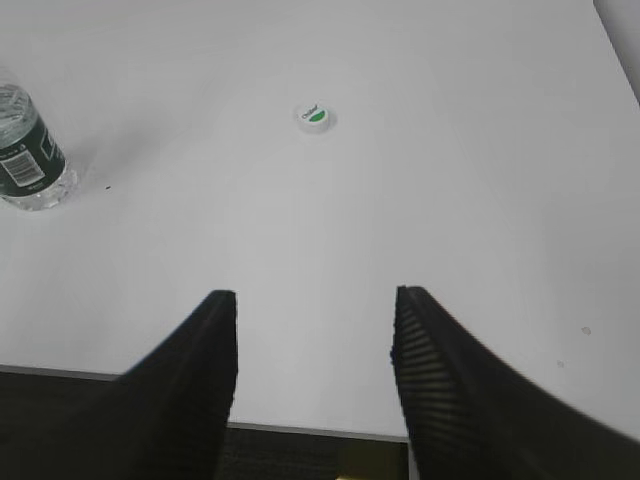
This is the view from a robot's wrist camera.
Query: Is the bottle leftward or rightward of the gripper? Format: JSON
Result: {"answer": "left"}
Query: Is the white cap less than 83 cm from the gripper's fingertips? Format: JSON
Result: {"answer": true}
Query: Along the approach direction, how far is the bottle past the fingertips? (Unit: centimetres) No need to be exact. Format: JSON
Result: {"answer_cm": 27}
